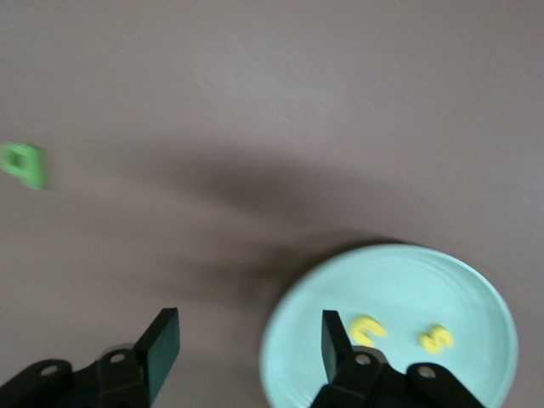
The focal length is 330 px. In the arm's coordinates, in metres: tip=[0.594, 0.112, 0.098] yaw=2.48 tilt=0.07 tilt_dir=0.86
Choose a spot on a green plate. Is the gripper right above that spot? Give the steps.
Green plate: pixel (399, 280)
Going straight down, the gripper lands at: (259, 255)
Offset right in the picture ≈ 0.111 m
Offset up in the picture ≈ -0.021 m
Picture right, in the arm's axes = (cos(yaw), sin(yaw)) = (cos(2.48), sin(2.48)) = (-0.789, 0.614)
Picture up, in the arm's axes = (-sin(yaw), cos(yaw)) = (-0.614, -0.789)
Move = offset right · picture right + offset up · picture up = 0.111 · (-0.789, 0.614) + (-0.021) · (-0.614, -0.789) = (-0.075, 0.085) m
Target = tip + move = (0.594, 0.112) + (-0.075, 0.085) = (0.519, 0.197) m
Distance to move = √((-0.075)² + 0.085²) = 0.113 m
Lined up (within 0.02 m)? 0.113 ≥ 0.02, so no
